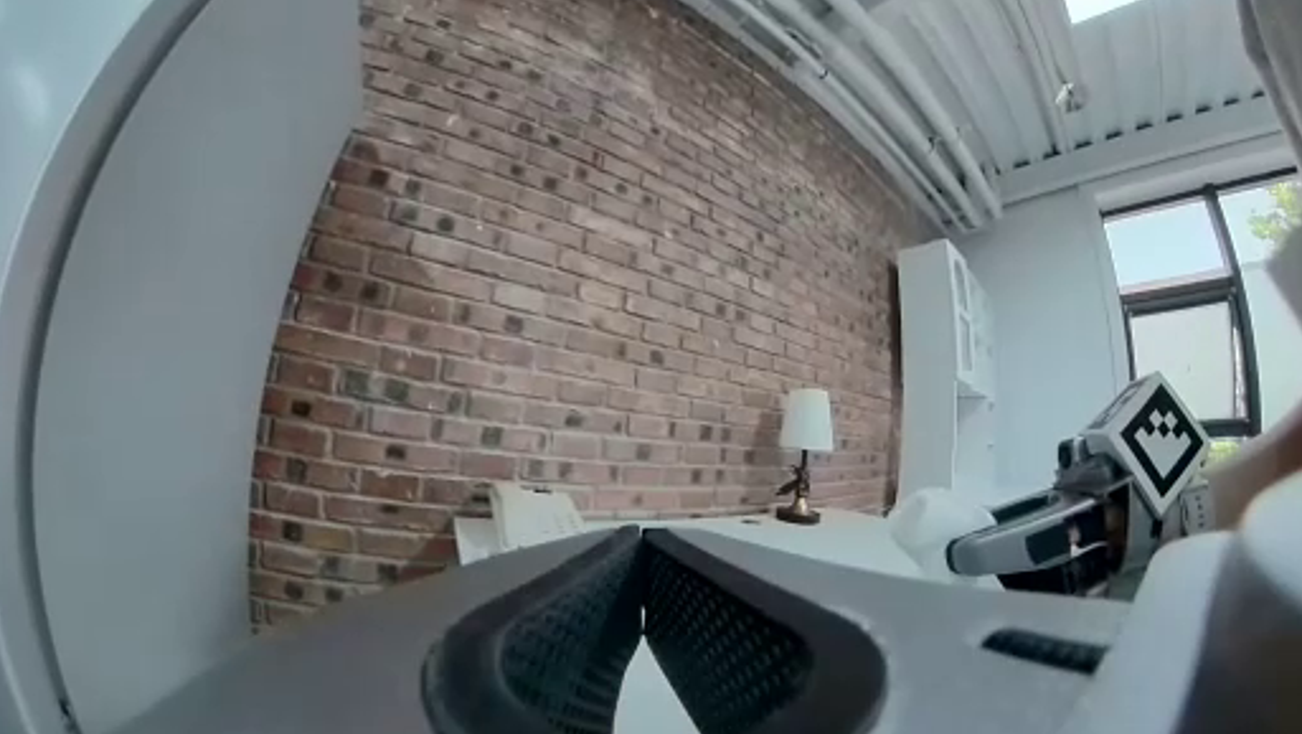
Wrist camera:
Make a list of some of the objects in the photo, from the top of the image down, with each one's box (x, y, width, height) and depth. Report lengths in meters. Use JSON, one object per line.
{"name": "white cabinet", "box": [898, 241, 97, 259], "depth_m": 1.332}
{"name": "table lamp", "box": [777, 389, 58, 137], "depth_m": 0.998}

